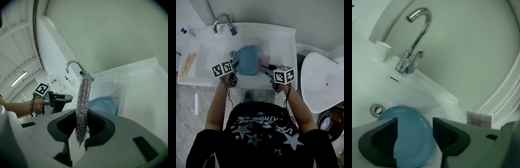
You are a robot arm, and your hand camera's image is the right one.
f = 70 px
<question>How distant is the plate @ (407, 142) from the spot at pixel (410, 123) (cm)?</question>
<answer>approximately 8.6 centimeters</answer>
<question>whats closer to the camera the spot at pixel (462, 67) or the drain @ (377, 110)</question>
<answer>the drain @ (377, 110)</answer>
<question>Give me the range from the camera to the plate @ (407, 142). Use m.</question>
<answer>approximately 0.187 meters</answer>
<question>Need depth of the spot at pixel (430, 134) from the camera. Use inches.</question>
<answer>approximately 10.5 inches</answer>
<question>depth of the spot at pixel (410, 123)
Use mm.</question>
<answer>approximately 256 millimeters</answer>
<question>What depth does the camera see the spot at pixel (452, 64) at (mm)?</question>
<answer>approximately 560 millimeters</answer>
